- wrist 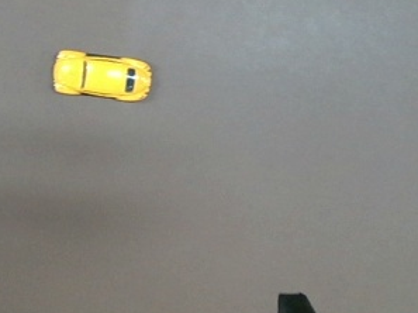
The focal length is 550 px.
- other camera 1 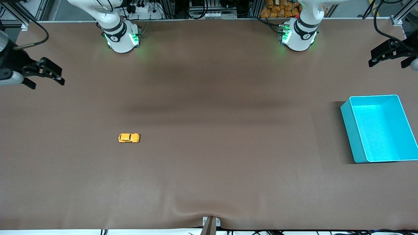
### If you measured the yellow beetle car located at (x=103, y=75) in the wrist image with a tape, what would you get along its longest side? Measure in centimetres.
10.6 centimetres.

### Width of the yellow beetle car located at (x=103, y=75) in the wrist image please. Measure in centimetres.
4.2 centimetres.

